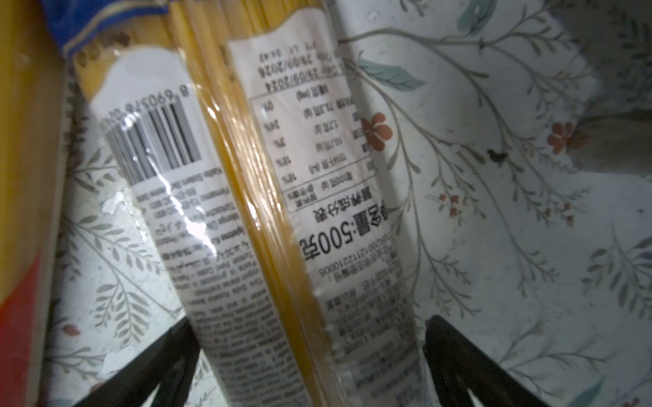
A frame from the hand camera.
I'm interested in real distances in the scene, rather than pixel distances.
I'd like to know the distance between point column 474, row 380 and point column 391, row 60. 10.9 cm
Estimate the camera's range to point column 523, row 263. 11.5 cm
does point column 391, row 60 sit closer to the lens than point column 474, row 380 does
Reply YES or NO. NO
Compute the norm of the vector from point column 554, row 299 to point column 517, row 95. 10.2 cm
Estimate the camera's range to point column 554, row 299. 12.0 cm
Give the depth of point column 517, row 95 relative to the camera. 10.1 cm
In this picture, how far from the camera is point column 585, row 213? 11.4 cm
